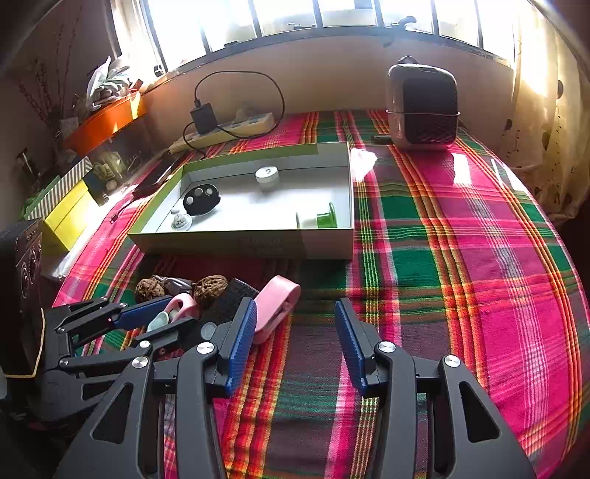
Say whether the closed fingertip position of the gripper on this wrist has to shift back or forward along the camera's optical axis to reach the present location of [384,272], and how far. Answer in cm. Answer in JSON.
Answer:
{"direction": "forward", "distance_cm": 3.4}

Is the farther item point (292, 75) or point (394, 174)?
point (292, 75)

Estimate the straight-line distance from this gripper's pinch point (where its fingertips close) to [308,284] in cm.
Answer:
4.3

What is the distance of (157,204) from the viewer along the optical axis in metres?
0.255

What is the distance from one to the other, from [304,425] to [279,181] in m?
0.252

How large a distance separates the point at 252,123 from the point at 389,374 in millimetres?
473

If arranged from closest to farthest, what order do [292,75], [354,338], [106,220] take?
[354,338], [106,220], [292,75]

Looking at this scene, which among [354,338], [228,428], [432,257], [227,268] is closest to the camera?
[354,338]

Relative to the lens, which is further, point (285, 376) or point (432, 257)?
point (432, 257)

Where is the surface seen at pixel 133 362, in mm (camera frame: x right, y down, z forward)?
(-60, 43, 61)

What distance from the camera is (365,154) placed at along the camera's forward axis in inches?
11.40

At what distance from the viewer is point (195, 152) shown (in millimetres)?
440

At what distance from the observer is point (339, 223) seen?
0.206 m

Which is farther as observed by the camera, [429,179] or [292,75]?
[292,75]

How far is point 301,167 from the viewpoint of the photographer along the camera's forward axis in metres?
0.278

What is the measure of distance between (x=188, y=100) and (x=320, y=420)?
68.6 centimetres

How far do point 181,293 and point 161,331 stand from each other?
4.3 cm

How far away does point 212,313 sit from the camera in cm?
14.3

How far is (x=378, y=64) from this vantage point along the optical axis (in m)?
0.358

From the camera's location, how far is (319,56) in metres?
0.371

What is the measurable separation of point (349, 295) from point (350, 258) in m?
0.034

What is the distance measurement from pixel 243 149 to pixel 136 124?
1.301 ft

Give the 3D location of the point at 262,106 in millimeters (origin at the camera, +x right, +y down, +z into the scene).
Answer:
(-77, -348, 481)

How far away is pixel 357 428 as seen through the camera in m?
0.097

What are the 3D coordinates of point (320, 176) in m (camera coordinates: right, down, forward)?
(0.033, -0.084, 0.260)

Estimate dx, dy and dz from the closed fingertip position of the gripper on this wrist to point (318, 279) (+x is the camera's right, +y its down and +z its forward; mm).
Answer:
(18, -12, 42)

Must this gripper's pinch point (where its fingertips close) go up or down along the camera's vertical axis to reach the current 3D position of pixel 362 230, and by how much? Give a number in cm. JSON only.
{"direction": "up", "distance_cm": 5.2}
